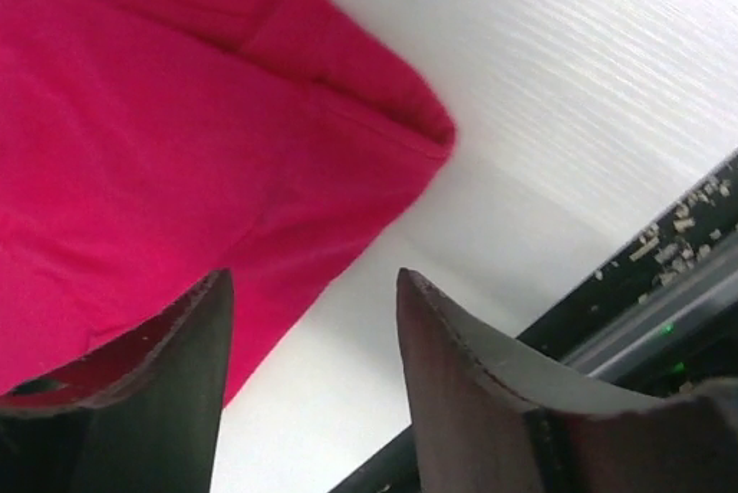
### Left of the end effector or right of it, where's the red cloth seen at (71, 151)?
left

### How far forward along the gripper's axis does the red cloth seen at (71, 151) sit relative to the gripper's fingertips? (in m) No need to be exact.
0.12 m

